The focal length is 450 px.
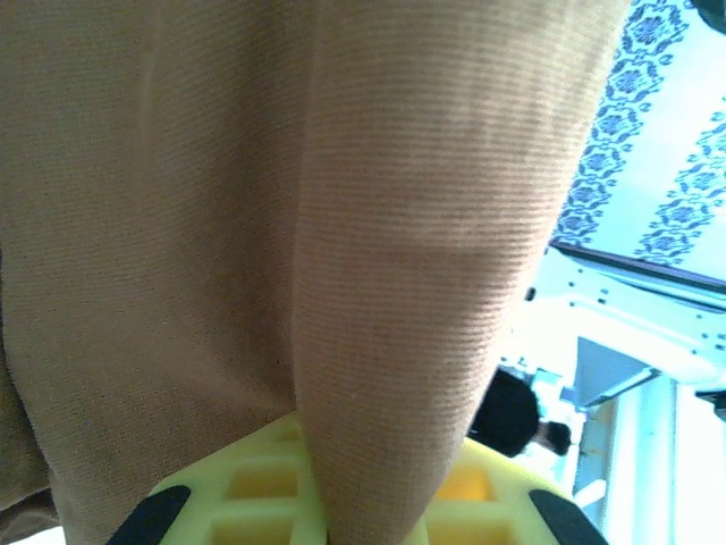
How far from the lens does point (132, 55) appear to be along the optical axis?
86 mm

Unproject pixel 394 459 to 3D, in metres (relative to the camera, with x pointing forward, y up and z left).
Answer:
(0.061, -0.025, -0.005)

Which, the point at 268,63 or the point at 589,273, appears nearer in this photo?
the point at 268,63

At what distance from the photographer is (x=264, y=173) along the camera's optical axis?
8.3 cm

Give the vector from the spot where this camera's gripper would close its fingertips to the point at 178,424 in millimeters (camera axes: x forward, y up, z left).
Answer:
(14, -1, 44)

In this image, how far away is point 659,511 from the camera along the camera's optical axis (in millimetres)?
2479

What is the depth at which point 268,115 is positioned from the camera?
0.258 ft

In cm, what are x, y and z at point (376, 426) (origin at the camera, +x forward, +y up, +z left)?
(6.1, -2.0, -0.3)

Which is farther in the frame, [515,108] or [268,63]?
[268,63]

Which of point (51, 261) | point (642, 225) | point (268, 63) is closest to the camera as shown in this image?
point (268, 63)

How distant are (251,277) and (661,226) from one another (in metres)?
0.72

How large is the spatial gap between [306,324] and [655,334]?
42.1 cm

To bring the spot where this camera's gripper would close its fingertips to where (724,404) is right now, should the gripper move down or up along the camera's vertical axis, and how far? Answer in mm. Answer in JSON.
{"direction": "down", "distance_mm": 79}

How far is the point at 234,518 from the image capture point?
0.06 metres

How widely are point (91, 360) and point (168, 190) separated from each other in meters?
0.05

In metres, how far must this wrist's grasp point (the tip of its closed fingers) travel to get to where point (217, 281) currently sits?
0.04

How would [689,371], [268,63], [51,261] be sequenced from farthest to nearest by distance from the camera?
[689,371] > [51,261] > [268,63]

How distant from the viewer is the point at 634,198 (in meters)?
0.63

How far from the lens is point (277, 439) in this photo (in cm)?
7.9

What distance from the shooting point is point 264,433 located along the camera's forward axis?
7.9cm

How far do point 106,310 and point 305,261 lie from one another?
0.07 metres

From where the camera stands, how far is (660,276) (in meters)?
0.67

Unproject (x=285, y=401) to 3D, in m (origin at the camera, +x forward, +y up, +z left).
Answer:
(0.096, -0.027, 0.015)

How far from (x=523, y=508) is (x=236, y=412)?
6.6cm

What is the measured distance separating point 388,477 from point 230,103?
67mm

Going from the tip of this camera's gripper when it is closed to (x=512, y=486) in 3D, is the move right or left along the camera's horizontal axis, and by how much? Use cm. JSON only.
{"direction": "right", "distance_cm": 2.2}

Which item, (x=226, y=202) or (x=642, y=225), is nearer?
(x=226, y=202)
